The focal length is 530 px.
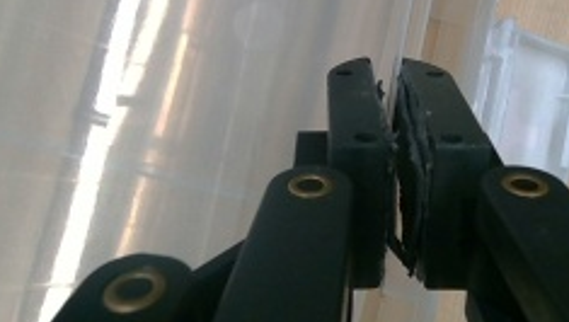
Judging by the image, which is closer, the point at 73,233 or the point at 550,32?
the point at 73,233

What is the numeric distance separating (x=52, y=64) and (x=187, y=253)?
92 mm

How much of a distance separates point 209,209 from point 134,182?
3.1 centimetres

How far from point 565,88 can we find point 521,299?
155 millimetres

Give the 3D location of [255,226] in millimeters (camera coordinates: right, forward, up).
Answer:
(-4, 70, -8)

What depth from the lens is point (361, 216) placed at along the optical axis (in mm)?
86

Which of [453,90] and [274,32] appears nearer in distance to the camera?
[453,90]

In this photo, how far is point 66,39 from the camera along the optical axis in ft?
0.70

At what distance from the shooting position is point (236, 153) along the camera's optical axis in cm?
21.5

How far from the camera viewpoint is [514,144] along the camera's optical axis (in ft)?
0.61

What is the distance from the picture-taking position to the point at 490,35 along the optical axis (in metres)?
0.16

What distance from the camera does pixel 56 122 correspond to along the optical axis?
0.21 m

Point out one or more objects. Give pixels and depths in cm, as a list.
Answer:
- box (199, 64): 21.6 cm

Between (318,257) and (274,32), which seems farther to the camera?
(274,32)

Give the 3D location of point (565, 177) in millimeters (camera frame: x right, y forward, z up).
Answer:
(103, 183, -6)

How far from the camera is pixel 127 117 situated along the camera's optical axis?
0.21 metres

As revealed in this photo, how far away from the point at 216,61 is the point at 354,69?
10.7 centimetres

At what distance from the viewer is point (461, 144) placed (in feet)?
0.26
